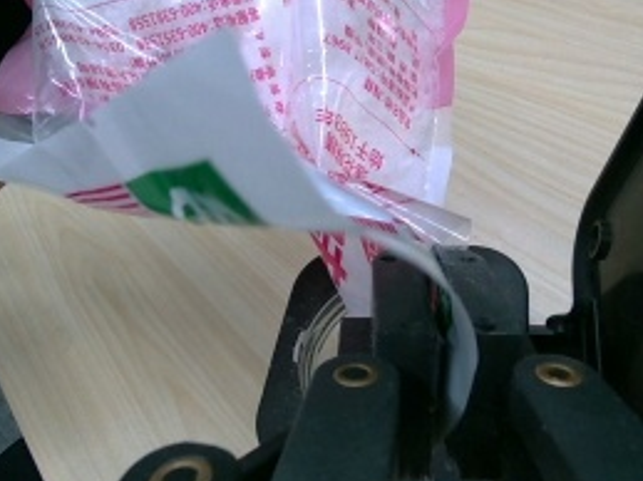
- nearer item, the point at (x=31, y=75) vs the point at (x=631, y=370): The point at (x=631, y=370).
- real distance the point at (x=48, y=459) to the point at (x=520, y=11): 386 mm.
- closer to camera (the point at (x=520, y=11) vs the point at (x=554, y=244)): The point at (x=554, y=244).
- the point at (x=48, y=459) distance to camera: 260 mm.
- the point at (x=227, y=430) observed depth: 242 mm.
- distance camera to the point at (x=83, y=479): 249 mm.
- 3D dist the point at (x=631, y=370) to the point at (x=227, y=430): 194 mm.
